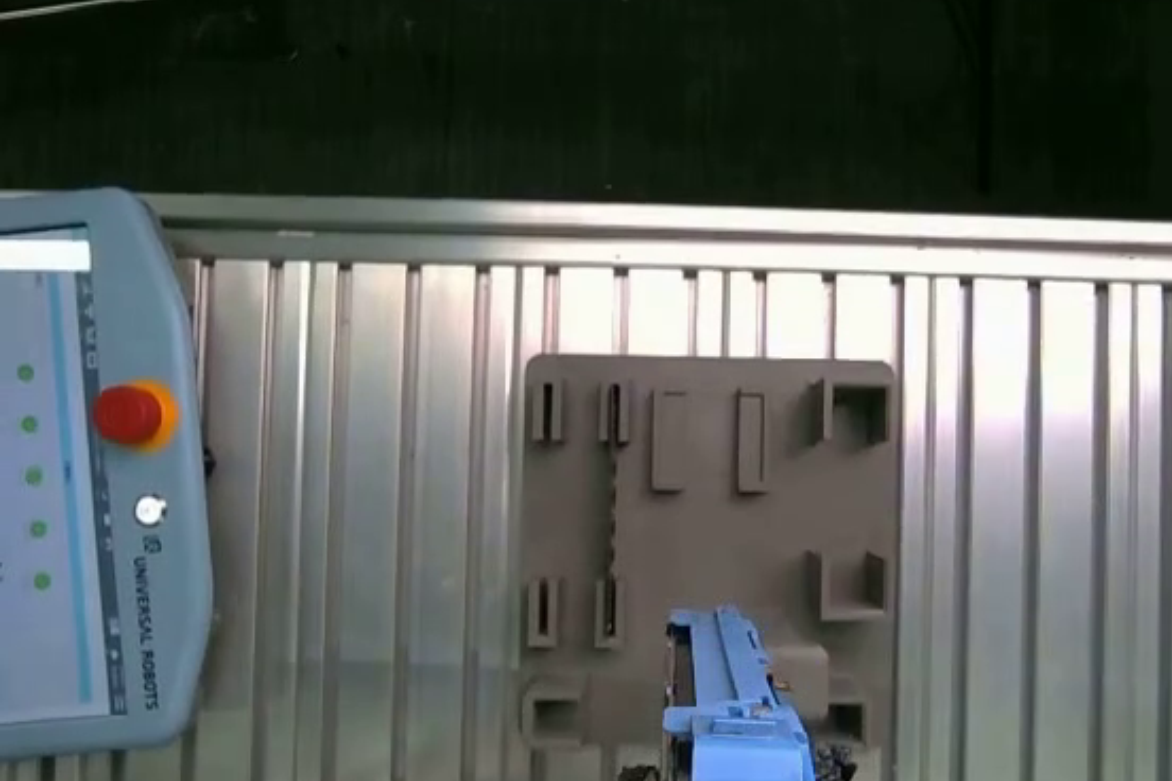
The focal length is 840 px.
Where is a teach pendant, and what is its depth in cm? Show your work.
Pixel: (85, 467)
Opposite edges: (106, 189), (106, 750)
Span in pixels = 750 − 189 = 561 px
Real span ≈ 29.3 cm
Distance from the camera = focal length × real span / span in pixels = 840 × 29.3 / 561 = 43.9 cm
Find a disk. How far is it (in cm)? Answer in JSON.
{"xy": [733, 750], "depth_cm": 13.3}
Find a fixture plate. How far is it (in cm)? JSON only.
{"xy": [712, 540], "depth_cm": 46.7}
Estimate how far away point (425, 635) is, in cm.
47.3
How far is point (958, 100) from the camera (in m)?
1.299
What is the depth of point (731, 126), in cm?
129.8
